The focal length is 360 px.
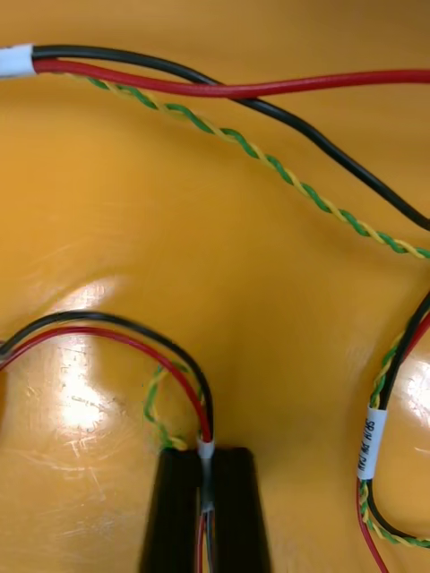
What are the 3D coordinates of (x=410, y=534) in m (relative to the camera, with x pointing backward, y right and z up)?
(-0.107, 0.062, -0.076)

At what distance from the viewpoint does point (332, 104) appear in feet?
0.22

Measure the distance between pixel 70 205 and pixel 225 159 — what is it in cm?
3.5

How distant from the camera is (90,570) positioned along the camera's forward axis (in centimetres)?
11.6

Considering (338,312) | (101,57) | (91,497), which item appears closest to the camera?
(101,57)

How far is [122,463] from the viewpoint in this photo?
0.10m

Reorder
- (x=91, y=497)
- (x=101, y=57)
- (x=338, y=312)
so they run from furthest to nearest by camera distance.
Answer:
(x=91, y=497) > (x=338, y=312) > (x=101, y=57)

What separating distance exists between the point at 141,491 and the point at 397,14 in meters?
0.13

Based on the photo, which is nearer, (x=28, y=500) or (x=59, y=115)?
(x=59, y=115)

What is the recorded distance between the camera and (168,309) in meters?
0.08

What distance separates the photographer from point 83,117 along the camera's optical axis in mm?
71

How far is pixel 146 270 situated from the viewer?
81 millimetres

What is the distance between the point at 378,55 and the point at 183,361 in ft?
0.25

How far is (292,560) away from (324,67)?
0.14 metres

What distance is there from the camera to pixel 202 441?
0.10 meters

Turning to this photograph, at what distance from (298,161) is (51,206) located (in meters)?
0.05

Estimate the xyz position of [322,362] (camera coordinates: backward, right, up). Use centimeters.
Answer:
(-8.8, 2.9, -1.9)

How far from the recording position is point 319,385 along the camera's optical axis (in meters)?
0.09

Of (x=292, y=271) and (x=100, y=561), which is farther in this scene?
(x=100, y=561)

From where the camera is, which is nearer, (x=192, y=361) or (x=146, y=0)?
(x=146, y=0)

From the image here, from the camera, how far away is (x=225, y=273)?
0.08 meters

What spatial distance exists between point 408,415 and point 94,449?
0.282 ft

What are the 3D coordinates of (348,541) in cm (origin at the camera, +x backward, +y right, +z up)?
(-10.9, 4.4, -7.9)
